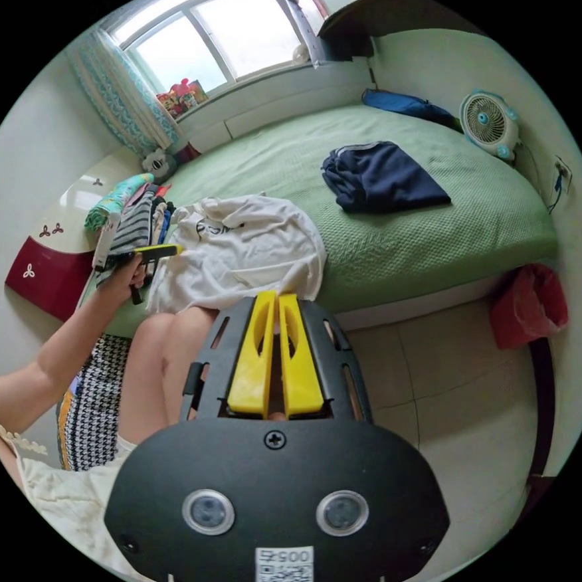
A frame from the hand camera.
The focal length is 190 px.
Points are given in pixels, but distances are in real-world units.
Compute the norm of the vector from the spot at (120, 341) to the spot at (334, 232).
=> The real-world distance between the spot at (120, 341) and the spot at (334, 232) is approximately 0.975 meters.
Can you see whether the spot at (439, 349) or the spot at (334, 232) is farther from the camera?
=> Looking at the spot at (439, 349) and the spot at (334, 232), the one further back is the spot at (439, 349).
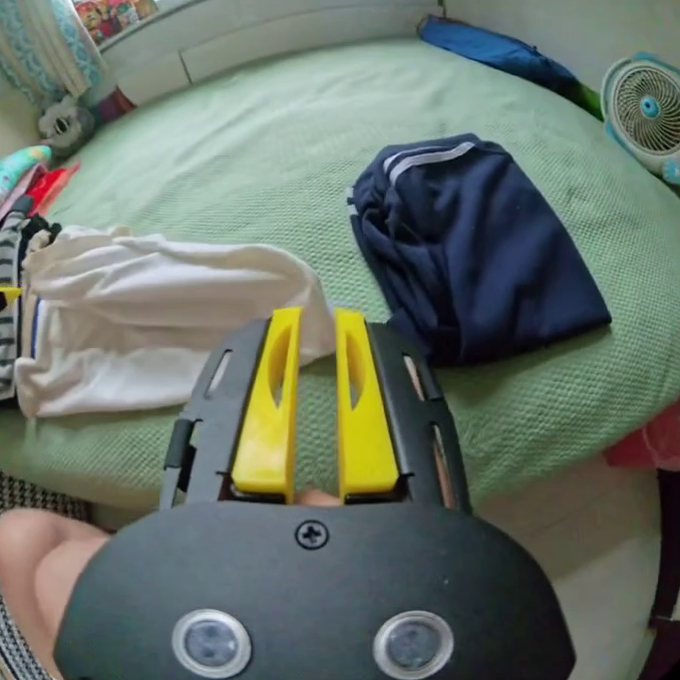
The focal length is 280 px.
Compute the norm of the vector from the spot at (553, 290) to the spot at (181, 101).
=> The real-world distance between the spot at (553, 290) and the spot at (181, 101) is approximately 1.361 meters.
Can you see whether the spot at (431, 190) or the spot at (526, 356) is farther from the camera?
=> Looking at the spot at (431, 190) and the spot at (526, 356), the one further back is the spot at (431, 190).
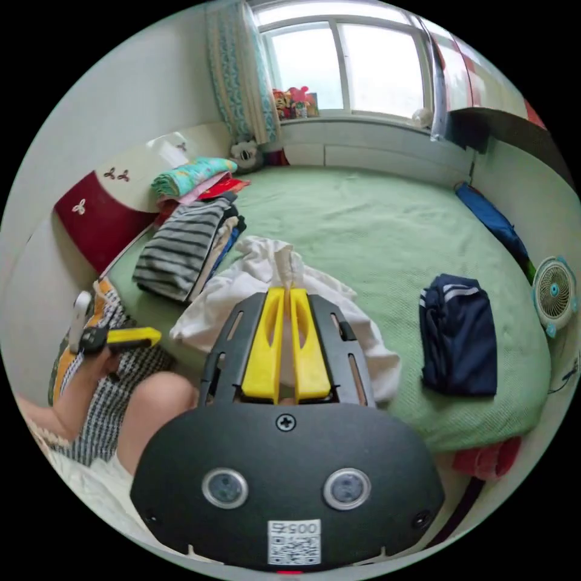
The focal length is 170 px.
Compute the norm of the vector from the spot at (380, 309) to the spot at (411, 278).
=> The real-world distance between the spot at (380, 309) and the spot at (411, 278) is approximately 0.144 meters.
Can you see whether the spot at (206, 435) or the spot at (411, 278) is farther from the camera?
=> Looking at the spot at (206, 435) and the spot at (411, 278), the one further back is the spot at (411, 278).
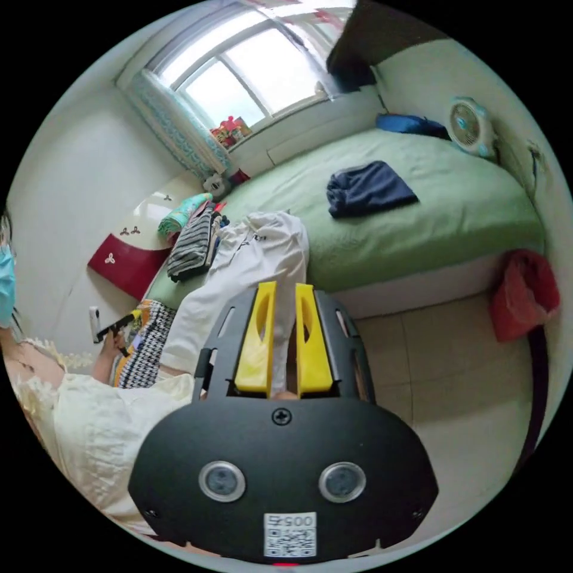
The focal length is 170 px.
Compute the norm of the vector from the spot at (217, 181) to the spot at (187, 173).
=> The real-world distance between the spot at (217, 181) and the spot at (187, 173) is approximately 0.482 meters.
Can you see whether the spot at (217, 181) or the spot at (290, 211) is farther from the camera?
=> Looking at the spot at (217, 181) and the spot at (290, 211), the one further back is the spot at (217, 181).
